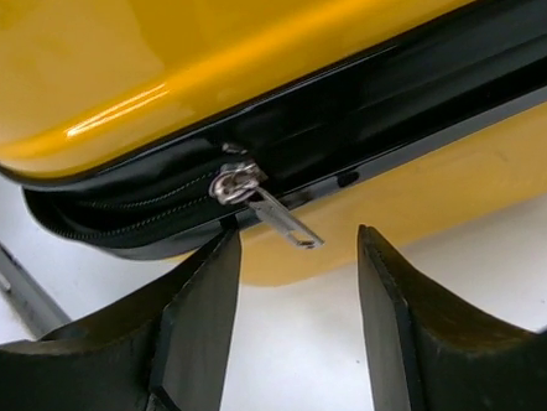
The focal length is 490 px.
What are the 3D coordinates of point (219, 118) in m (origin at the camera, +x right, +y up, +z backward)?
(-0.013, 0.021, -0.121)

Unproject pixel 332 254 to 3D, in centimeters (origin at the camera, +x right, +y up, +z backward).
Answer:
(2.5, -2.0, -20.5)

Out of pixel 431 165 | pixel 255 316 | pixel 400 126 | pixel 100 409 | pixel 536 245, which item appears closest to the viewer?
pixel 100 409

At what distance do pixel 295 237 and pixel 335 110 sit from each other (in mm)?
48

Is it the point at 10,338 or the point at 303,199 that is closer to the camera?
the point at 303,199

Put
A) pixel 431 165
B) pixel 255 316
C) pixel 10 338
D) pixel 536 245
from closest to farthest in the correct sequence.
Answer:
pixel 431 165 < pixel 536 245 < pixel 255 316 < pixel 10 338

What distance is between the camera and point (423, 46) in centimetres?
10.8

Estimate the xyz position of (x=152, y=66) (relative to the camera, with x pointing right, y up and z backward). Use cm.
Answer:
(-2.7, 3.2, -11.2)

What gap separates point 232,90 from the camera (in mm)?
116

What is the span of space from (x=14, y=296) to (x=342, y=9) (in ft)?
1.10

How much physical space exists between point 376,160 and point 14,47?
9.0 centimetres

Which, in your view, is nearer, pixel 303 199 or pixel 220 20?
pixel 220 20

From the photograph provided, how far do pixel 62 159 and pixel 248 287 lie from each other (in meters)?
0.15

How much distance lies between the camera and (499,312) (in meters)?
0.20

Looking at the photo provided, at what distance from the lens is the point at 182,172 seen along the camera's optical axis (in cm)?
13.4

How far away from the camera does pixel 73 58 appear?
0.354ft

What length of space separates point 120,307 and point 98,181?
5.3 centimetres

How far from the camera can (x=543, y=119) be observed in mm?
145

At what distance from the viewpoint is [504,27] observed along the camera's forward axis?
10.6 cm

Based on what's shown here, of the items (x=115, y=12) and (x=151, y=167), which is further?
(x=151, y=167)

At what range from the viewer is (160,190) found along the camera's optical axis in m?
0.14

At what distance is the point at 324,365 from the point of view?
23.2 cm

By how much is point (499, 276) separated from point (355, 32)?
14.5cm
